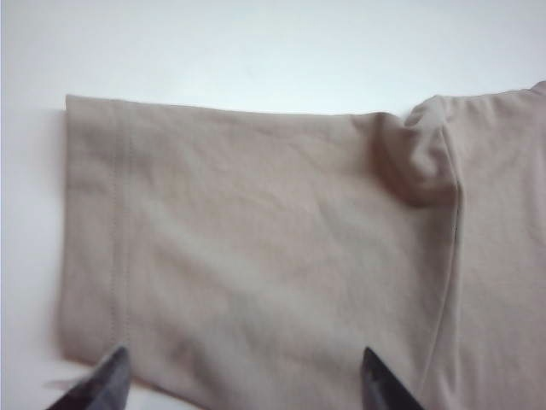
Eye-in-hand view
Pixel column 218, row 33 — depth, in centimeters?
About 22.7 cm.
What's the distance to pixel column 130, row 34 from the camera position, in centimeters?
About 20.6 cm.
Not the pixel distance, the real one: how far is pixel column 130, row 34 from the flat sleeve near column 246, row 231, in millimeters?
About 121 mm.
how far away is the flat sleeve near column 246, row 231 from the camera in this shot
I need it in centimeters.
About 20.3 cm.
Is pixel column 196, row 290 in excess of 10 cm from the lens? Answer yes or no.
Yes.
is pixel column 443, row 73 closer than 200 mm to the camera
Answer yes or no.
No.
